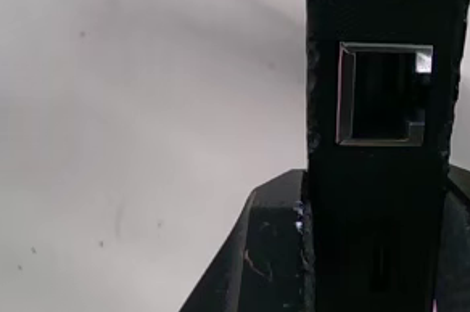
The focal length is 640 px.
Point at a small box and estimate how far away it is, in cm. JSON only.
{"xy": [377, 180], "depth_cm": 8.9}
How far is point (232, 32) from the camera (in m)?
0.309
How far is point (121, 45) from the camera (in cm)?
26.6
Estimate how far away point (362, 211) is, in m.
0.090
